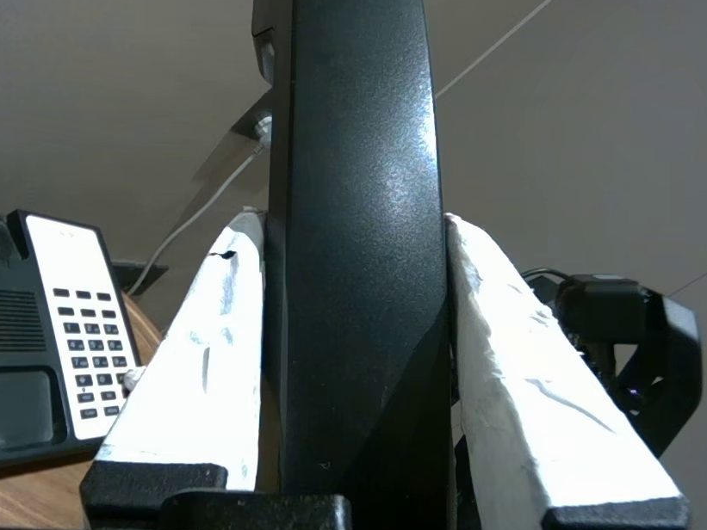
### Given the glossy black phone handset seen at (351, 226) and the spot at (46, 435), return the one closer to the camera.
glossy black phone handset seen at (351, 226)

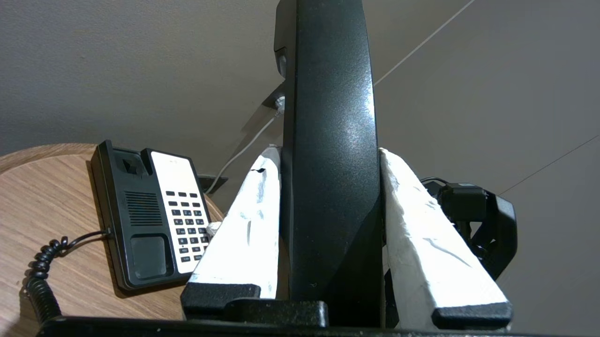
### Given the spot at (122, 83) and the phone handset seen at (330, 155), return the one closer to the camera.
phone handset seen at (330, 155)

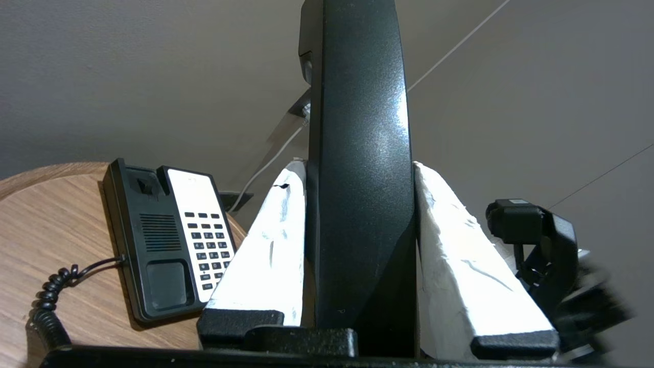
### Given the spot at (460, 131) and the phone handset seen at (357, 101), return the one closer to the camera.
phone handset seen at (357, 101)

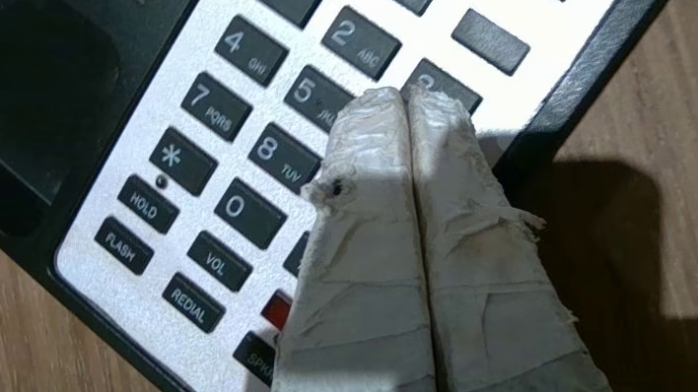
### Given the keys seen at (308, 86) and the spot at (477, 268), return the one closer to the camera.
spot at (477, 268)

